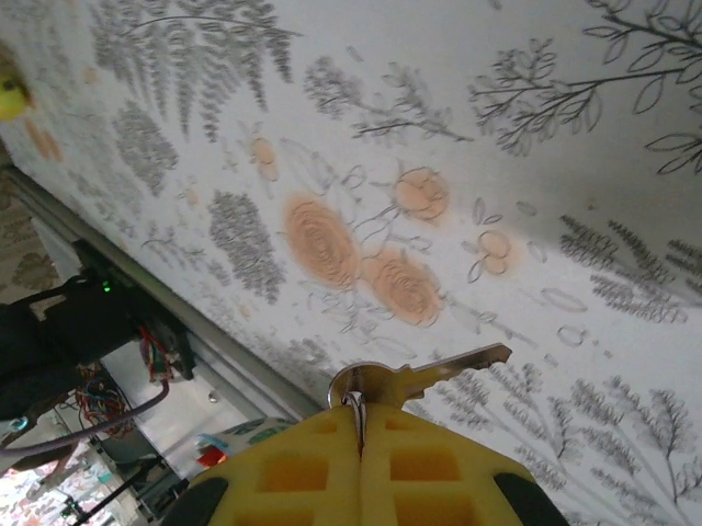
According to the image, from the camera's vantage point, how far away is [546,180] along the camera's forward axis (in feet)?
0.33

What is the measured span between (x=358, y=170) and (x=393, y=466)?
0.10 m

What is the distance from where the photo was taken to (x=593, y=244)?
10.1 centimetres

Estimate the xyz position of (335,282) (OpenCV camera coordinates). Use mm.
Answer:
(-8, 8, 178)

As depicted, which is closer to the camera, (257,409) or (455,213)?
(455,213)

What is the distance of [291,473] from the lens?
0.07 metres

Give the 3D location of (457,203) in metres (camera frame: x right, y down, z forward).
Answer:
(0.029, -0.017, 0.121)

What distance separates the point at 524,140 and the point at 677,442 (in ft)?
0.29

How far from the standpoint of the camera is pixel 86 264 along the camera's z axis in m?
0.44

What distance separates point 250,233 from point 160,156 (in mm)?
76

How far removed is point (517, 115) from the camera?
9.9 cm

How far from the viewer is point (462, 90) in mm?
105

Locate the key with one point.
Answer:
(433,376)

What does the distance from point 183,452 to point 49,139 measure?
19.26 inches

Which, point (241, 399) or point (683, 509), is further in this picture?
point (241, 399)

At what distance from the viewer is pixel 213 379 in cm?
36.2

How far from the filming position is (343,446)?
0.234ft

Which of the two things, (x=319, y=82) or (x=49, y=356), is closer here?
(x=319, y=82)
